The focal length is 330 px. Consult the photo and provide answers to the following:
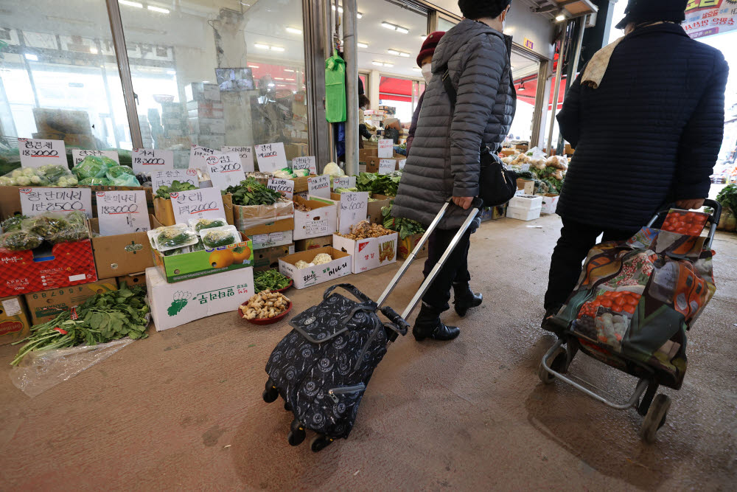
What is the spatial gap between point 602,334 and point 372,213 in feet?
8.75

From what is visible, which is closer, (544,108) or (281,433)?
(281,433)

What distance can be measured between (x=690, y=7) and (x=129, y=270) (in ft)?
36.6

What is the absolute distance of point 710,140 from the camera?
1602 mm

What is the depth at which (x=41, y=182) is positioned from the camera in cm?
258

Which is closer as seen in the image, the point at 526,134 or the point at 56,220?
the point at 56,220

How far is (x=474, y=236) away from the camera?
4.64 meters

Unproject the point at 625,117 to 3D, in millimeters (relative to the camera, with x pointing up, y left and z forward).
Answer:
(662, -1326, 1728)

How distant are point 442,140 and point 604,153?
2.93ft

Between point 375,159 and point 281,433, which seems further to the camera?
point 375,159

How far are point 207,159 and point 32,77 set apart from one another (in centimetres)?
175

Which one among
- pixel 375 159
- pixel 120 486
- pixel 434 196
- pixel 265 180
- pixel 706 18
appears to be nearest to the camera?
pixel 120 486

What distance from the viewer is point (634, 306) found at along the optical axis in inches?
52.4

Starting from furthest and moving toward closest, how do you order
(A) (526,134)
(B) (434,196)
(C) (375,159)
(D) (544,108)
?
(A) (526,134) > (D) (544,108) > (C) (375,159) > (B) (434,196)

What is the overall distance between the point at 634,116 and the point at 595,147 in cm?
21

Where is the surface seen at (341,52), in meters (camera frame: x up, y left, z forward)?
(2.55, 0.35, 4.41)

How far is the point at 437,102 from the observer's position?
1.78 m

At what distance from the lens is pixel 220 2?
3.94 metres

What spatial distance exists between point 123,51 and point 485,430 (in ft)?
14.6

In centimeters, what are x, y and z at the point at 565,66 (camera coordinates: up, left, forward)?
(476, -524, 890)

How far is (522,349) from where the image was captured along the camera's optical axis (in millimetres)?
2154

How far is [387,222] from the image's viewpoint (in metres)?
3.74

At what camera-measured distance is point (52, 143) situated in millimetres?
2840
